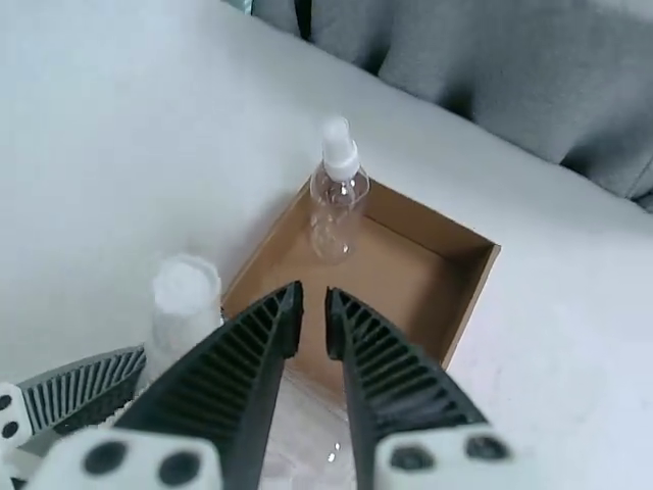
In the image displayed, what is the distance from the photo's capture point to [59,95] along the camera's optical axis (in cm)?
47.7

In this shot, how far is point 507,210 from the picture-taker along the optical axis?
17.96 inches

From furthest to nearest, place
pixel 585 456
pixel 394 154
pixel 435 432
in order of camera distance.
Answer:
pixel 394 154, pixel 585 456, pixel 435 432

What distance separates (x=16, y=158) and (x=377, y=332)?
1.478 feet

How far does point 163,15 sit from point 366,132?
0.291 meters

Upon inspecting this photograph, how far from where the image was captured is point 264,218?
42.0 centimetres

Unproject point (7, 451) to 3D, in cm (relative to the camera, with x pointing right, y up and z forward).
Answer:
(-11.8, -7.4, 16.4)

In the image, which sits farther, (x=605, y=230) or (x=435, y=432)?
(x=605, y=230)

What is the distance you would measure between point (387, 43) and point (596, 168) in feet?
0.806

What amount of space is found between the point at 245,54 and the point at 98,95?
16.5 cm

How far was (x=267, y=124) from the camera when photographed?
0.491 metres

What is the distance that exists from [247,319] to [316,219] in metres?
0.270

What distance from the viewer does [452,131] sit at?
0.499 m

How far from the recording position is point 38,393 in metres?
0.181

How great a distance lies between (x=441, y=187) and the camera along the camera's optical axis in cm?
46.7

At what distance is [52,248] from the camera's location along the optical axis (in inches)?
15.11

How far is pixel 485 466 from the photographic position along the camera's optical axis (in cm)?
7.3

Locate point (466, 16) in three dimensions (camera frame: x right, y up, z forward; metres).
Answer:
(0.114, 0.198, 0.401)

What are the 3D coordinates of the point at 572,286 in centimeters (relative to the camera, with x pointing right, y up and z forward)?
(21.6, -3.7, 41.9)

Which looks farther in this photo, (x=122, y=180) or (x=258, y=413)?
(x=122, y=180)

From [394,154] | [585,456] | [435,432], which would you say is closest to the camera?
[435,432]

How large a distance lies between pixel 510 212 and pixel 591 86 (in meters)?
0.129

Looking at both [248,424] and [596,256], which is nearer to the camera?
[248,424]
